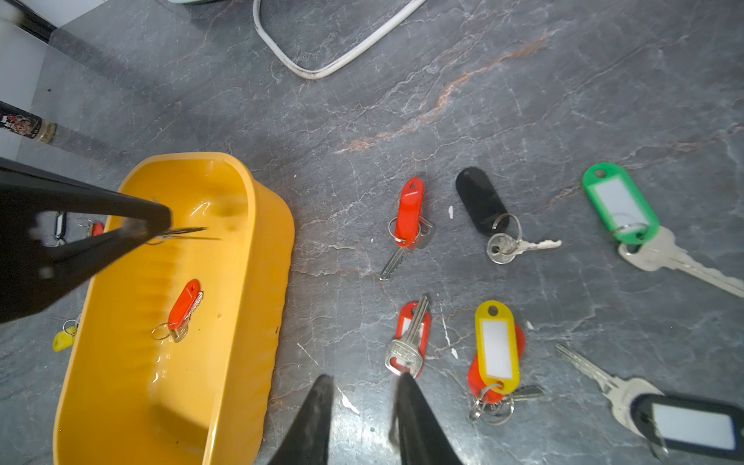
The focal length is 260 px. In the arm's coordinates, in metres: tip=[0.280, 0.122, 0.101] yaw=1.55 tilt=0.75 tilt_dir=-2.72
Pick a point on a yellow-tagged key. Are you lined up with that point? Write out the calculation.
Yellow-tagged key: pixel (494, 318)
Spot straight below the gripper: (415, 336)
Gap right in the picture ~ 0.050 m
Gap up in the picture ~ 0.013 m
Picture right, in the arm's axes = (cos(yaw), sin(yaw)) = (cos(1.55), sin(1.55)) = (0.021, 1.000)
Picture up, in the arm's axes = (-sin(yaw), cos(yaw)) = (-1.000, 0.021)
Move = gap right * picture right + gap up * picture up = 0.050 * (0.021, 1.000) + 0.013 * (-1.000, 0.021) = (-0.012, 0.050) m
Goal = tip + move = (0.280, 0.122) + (-0.012, 0.050) = (0.268, 0.172) m
Length of the move = sqrt((-0.012)**2 + 0.050**2) = 0.051 m
Lined up (within 0.02 m)? 0.051 >= 0.02, so no
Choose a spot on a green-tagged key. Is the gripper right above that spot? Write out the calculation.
Green-tagged key: pixel (624, 209)
Spot straight below the gripper: (415, 336)
Gap right in the picture ~ 0.123 m
Gap up in the picture ~ 0.073 m
Picture right, in the arm's axes = (cos(yaw), sin(yaw)) = (cos(1.55), sin(1.55)) = (0.021, 1.000)
Picture up, in the arm's axes = (-sin(yaw), cos(yaw)) = (-1.000, 0.021)
Move = gap right * picture right + gap up * picture up = 0.123 * (0.021, 1.000) + 0.073 * (-1.000, 0.021) = (-0.070, 0.125) m
Goal = tip + move = (0.280, 0.122) + (-0.070, 0.125) = (0.210, 0.247) m
Length of the move = sqrt((-0.070)**2 + 0.125**2) = 0.143 m
Lined up (within 0.02 m)? 0.143 >= 0.02, so no
